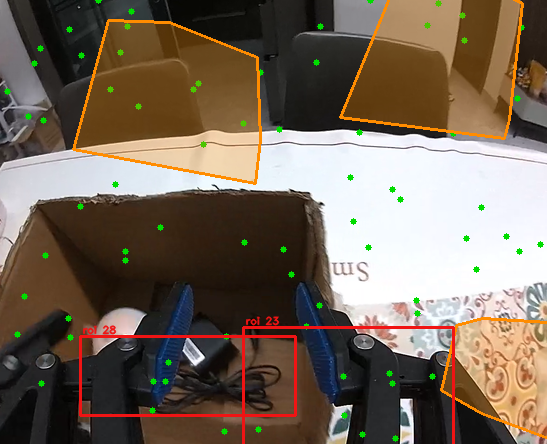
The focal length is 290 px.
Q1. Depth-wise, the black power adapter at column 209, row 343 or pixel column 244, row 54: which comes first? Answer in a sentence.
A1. Looking at the black power adapter at column 209, row 343 and pixel column 244, row 54, what sits nearer the lens is the black power adapter at column 209, row 343.

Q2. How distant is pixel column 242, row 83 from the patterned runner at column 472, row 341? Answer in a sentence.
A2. In the real scene, the patterned runner at column 472, row 341 and pixel column 242, row 83 are separated by 219.3 centimetres, point to point.

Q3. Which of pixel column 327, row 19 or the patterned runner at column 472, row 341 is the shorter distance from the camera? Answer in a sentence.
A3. In this photo, of pixel column 327, row 19 and the patterned runner at column 472, row 341, the one closer to the camera is the patterned runner at column 472, row 341.

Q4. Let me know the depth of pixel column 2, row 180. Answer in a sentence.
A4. In this image, the depth of pixel column 2, row 180 is roughly 46.3 centimetres.

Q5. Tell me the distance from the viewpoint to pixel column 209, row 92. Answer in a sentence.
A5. The camera depth at pixel column 209, row 92 is 197.7 centimetres.

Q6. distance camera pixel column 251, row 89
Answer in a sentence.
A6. The camera depth at pixel column 251, row 89 is 195.2 centimetres.

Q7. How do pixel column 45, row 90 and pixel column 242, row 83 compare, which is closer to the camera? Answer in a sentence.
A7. Measured from the camera, the closer of pixel column 45, row 90 and pixel column 242, row 83 is pixel column 45, row 90.

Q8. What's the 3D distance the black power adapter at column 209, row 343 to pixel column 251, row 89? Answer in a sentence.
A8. The vector from the black power adapter at column 209, row 343 to pixel column 251, row 89 has a length of 203.8 centimetres.

